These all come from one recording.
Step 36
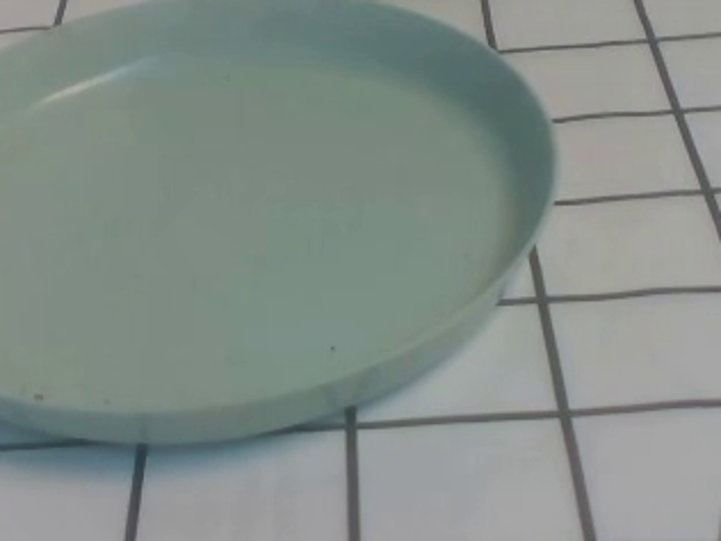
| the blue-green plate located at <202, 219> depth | 15.1 inches |
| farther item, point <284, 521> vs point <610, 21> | Point <610, 21> |
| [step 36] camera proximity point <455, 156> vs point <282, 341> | Point <282, 341> |
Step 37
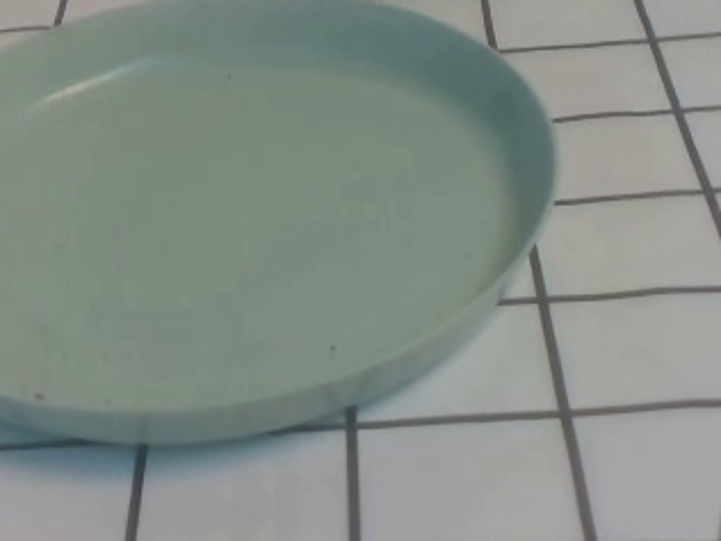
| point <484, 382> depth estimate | 12.9 inches |
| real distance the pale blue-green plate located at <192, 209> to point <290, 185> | 1.1 inches |
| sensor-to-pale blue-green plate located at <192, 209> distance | 15.2 inches |
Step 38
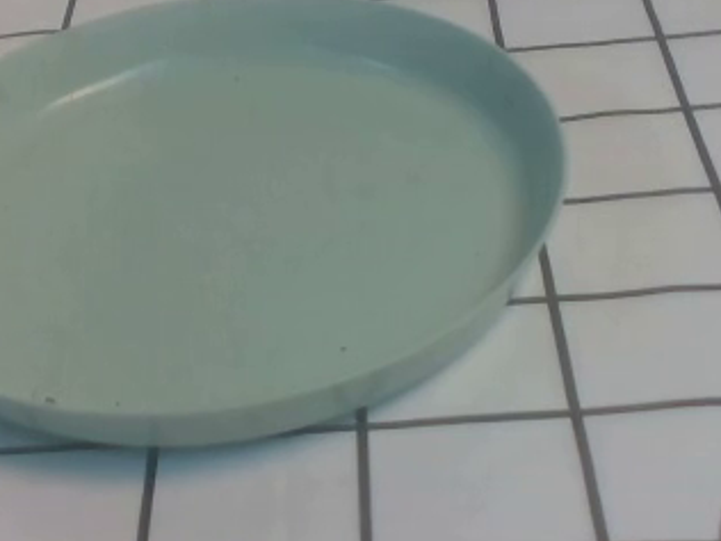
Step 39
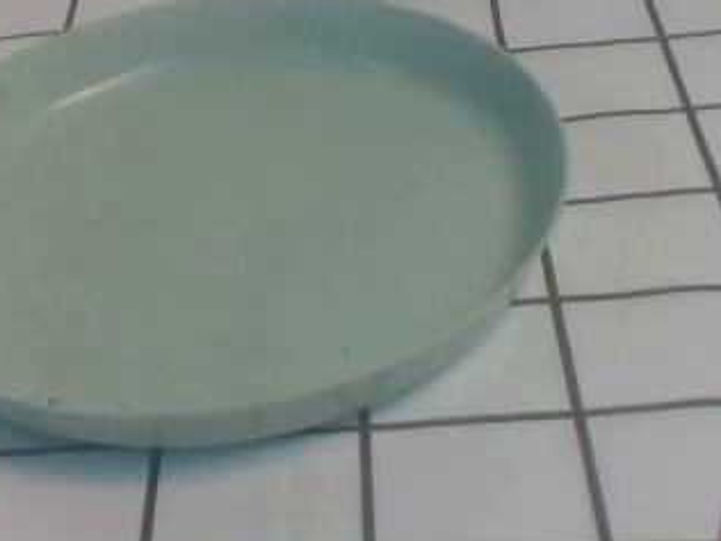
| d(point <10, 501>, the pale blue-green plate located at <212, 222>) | 4.2 inches |
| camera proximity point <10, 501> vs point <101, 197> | Point <10, 501> |
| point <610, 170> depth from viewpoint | 15.6 inches |
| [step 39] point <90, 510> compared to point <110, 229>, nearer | Point <90, 510> |
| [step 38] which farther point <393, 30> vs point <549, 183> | Point <393, 30> |
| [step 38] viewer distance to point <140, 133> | 16.6 inches |
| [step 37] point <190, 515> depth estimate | 11.8 inches |
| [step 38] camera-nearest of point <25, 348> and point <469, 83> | Point <25, 348> |
